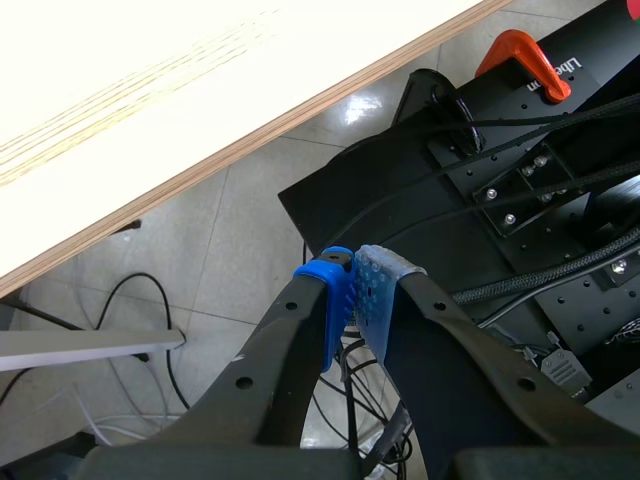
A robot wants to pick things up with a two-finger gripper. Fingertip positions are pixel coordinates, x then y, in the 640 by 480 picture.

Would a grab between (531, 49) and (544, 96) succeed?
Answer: No

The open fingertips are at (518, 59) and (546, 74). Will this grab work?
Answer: No

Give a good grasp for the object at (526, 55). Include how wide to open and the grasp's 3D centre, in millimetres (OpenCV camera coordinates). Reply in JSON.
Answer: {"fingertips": [[491, 62], [569, 66]], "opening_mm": 81, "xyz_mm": [223, -198, 420]}

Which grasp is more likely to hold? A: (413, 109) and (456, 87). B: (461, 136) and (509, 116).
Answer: A

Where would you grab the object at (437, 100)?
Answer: [[420, 119], [467, 99]]

